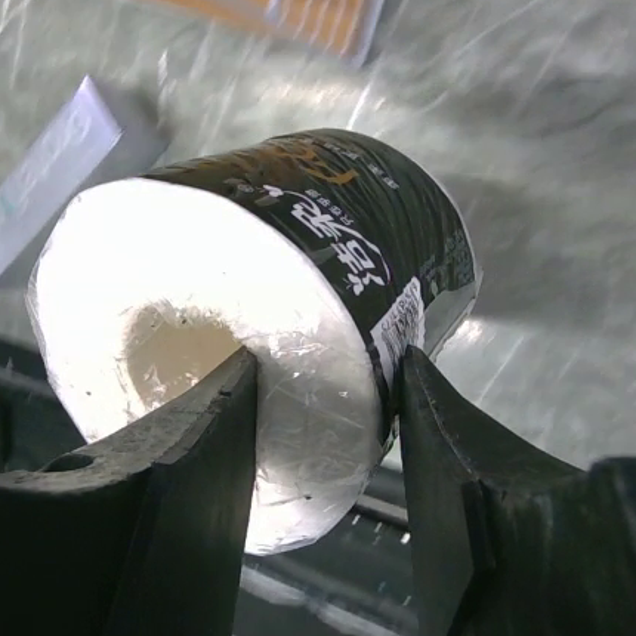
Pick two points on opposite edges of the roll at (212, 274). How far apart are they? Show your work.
Real size ≈ 8.4 cm
Edges: (90, 190), (394, 400)
Apparent size = √((394 - 90)² + (400 - 190)²) = 369 px
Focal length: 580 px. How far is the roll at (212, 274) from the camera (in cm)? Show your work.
Depth = focal length × real size / apparent size = 580 × 8.4 / 369 = 13.2 cm
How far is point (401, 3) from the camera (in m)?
0.28
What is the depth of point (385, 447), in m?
0.13
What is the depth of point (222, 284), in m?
0.13
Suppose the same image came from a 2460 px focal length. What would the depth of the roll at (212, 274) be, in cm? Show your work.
Depth = focal length × real size / apparent size = 2460 × 8.4 / 369 = 56.0 cm
